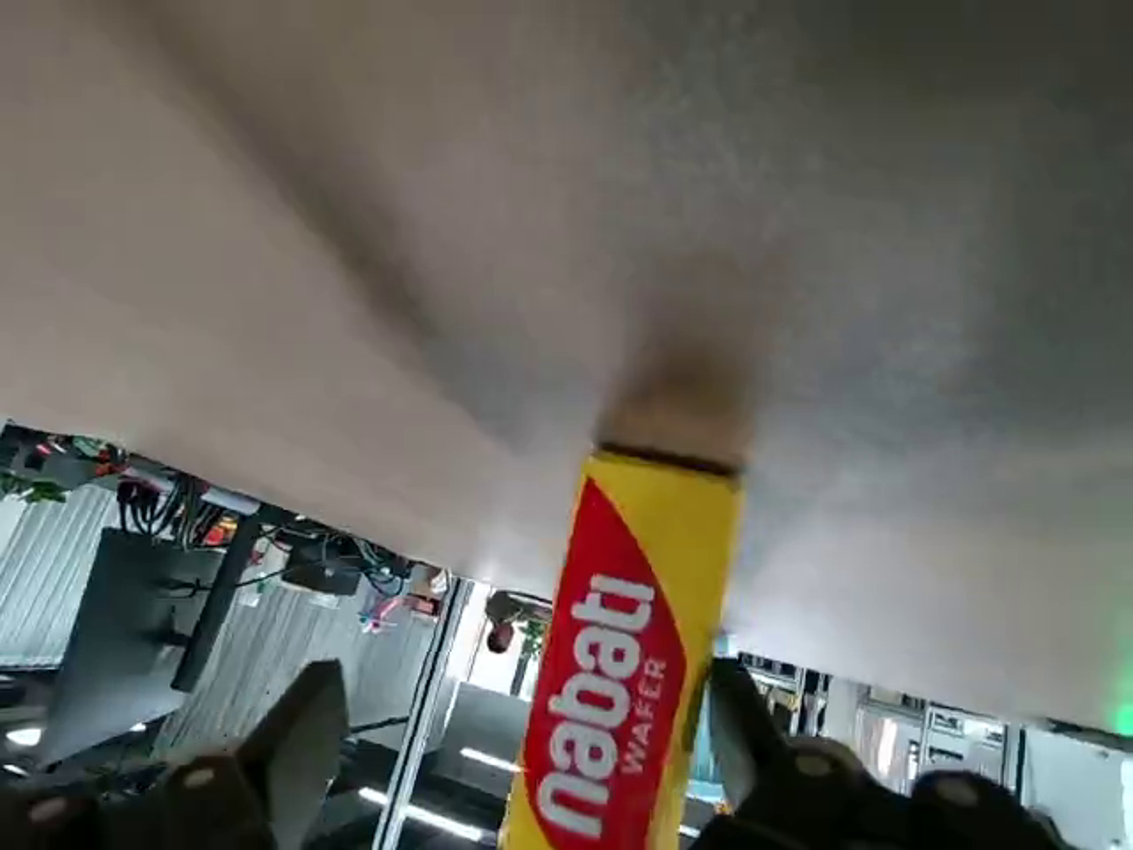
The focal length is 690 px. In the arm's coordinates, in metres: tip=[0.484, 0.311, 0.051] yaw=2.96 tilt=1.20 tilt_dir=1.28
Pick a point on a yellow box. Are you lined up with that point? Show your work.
Yellow box: pixel (639, 597)
Going straight down, the gripper lands at: (592, 452)
Gap right in the image: about 0.018 m
Gap up in the image: about 0.025 m, after correcting for the viewing angle (in raw pixels, the point is below the landing spot)
Image right, in the arm's axes = (cos(yaw), sin(yaw)) = (cos(2.96), sin(2.96)) = (-0.984, 0.181)
Image up, in the arm's axes = (-sin(yaw), cos(yaw)) = (-0.181, -0.984)
Move = gap right * image right + gap up * image up = 0.018 * (-0.984, 0.181) + 0.025 * (-0.181, -0.984) = (-0.022, -0.021) m
Goal = tip + move = (0.484, 0.311) + (-0.022, -0.021) = (0.462, 0.290) m
Distance to move = sqrt((-0.022)^2 + (-0.021)^2) = 0.030 m
Lined up (within 0.02 m)? 0.030 >= 0.02, so no
